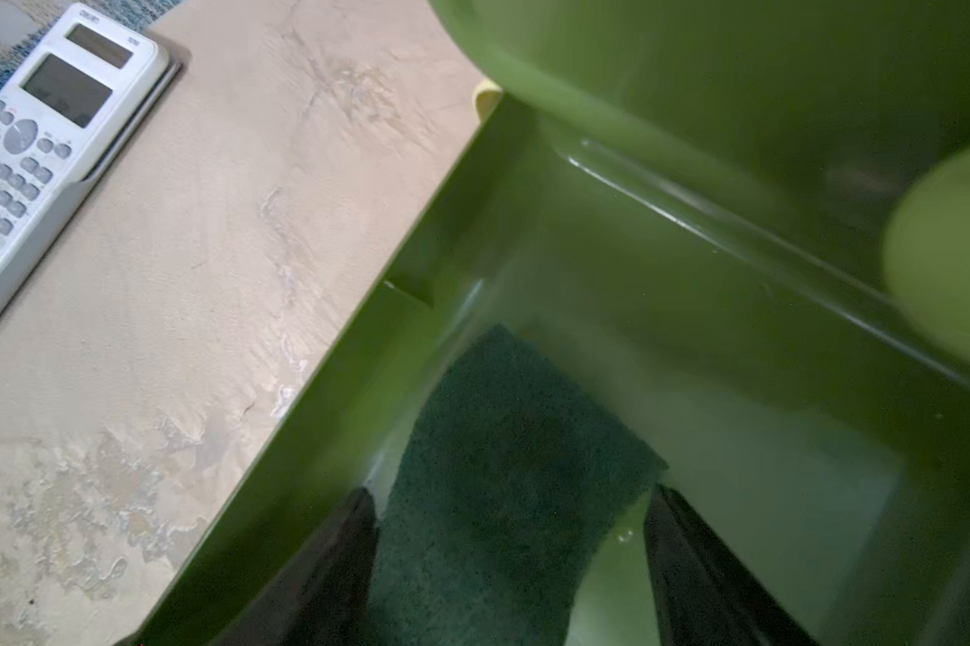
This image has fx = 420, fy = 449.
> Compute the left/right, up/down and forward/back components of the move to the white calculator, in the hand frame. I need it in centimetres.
23 left, 5 up, 16 forward
